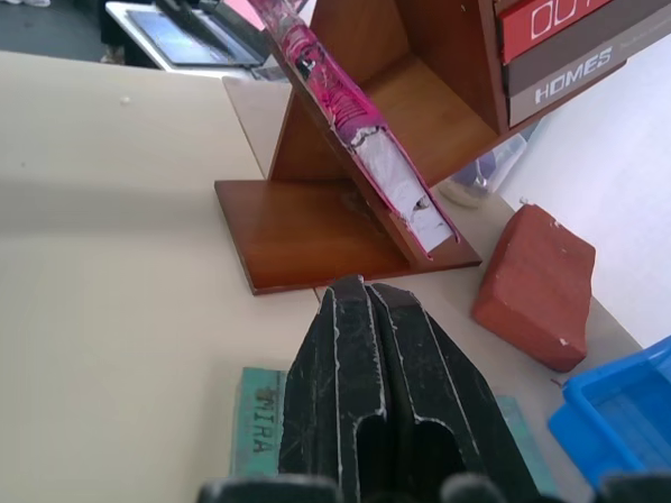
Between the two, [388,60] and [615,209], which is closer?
[388,60]

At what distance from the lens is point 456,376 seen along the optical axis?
66 mm

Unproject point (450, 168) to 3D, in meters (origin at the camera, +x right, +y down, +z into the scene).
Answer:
(0.099, -0.071, 0.381)

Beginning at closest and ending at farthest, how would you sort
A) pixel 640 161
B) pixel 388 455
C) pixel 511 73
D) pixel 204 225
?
pixel 388 455 < pixel 511 73 < pixel 204 225 < pixel 640 161

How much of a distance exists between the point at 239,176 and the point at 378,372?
1.485 feet

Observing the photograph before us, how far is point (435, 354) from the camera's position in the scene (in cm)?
6.9

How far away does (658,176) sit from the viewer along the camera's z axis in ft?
2.378

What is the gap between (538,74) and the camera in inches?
12.70

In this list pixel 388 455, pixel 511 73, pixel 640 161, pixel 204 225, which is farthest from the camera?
pixel 640 161

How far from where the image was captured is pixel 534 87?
13.08 inches

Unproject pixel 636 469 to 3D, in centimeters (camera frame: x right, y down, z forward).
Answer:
(21.5, 15.6, 31.8)

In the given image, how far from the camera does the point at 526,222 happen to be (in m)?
0.576

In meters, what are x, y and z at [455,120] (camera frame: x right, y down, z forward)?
(0.106, -0.116, 0.393)

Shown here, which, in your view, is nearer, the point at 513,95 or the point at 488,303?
the point at 513,95

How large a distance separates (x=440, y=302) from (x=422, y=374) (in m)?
0.412

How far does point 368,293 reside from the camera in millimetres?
83

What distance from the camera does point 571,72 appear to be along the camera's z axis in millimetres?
338

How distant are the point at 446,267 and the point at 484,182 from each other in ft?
0.797

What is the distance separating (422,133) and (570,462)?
30.7 centimetres

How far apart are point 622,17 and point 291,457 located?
382 millimetres

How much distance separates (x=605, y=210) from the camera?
0.788 meters

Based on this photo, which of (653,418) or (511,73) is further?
(653,418)
